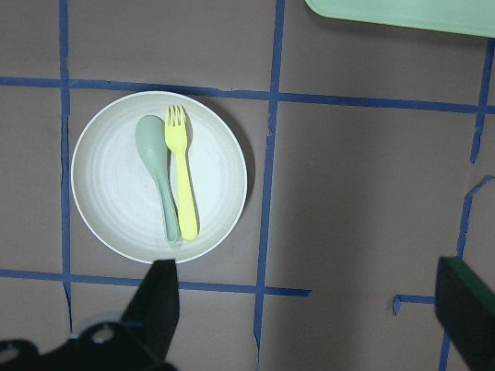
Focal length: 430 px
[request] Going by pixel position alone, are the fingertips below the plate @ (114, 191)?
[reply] yes
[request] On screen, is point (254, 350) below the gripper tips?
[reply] yes
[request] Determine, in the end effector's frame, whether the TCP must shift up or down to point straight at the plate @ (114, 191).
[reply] down
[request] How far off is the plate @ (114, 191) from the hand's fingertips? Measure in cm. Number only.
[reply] 40.4
